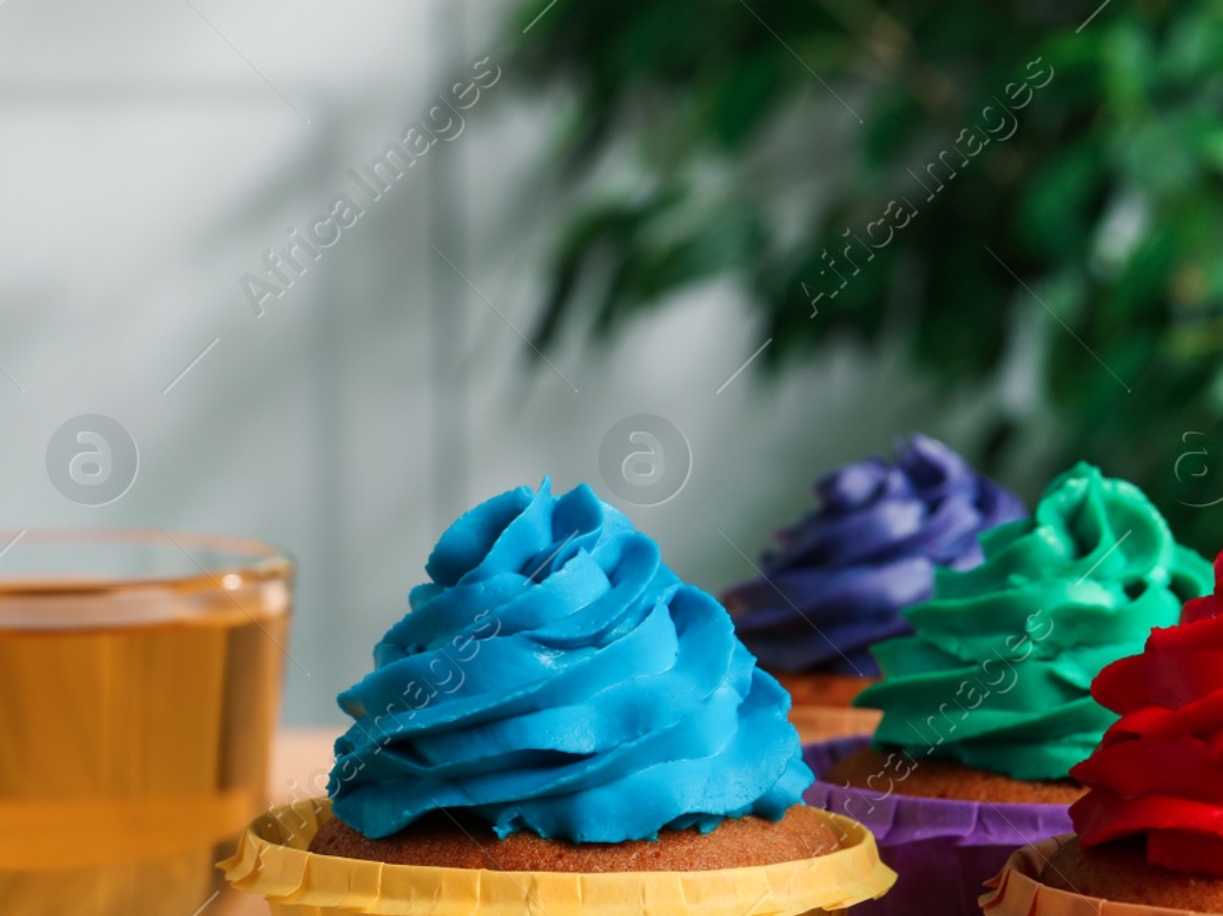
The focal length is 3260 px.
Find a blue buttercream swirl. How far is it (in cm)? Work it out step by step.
Pixel: (563, 690)
Edge pixels: (342, 695), (788, 712)
Apparent size = √((788 − 342)² + (712 − 695)²) = 446 px
Physical size ≈ 5.6 cm
Depth = focal length × physical size / apparent size = 3260 × 5.6 / 446 = 40.9 cm
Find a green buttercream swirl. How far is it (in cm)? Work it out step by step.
Pixel: (1035, 630)
Edge pixels: (898, 750), (1160, 516)
Apparent size = √((1160 − 898)² + (750 − 516)²) = 351 px
Physical size ≈ 4.9 cm
Depth = focal length × physical size / apparent size = 3260 × 4.9 / 351 = 45.5 cm
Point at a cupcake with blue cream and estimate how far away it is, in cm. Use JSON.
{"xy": [560, 865], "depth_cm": 40.3}
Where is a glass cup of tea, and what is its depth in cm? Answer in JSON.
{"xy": [18, 739], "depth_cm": 49.4}
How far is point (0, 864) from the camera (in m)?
0.498
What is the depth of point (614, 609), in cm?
41.4
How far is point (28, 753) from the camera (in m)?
0.495
